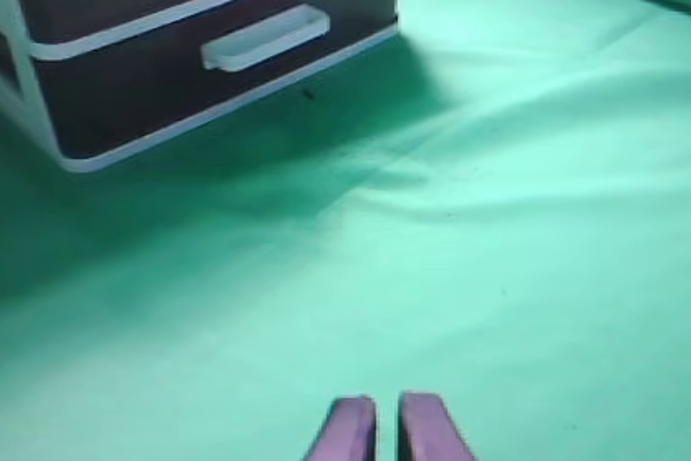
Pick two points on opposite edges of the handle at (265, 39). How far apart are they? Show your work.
Actual size ~ 10.6 cm
Endpoints: (204, 65), (327, 14)
Apparent size = sqrt((327 - 204)**2 + (65 - 14)**2) = 133 px
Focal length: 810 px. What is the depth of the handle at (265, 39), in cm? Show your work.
Distance from the camera = focal length * actual size / apparent size = 810 * 10.6 / 133 = 64.6 cm
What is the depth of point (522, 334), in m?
0.493
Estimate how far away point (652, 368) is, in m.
0.478
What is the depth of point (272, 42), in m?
0.613
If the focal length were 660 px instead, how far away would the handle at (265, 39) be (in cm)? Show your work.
Distance from the camera = focal length * actual size / apparent size = 660 * 10.6 / 133 = 52.6 cm
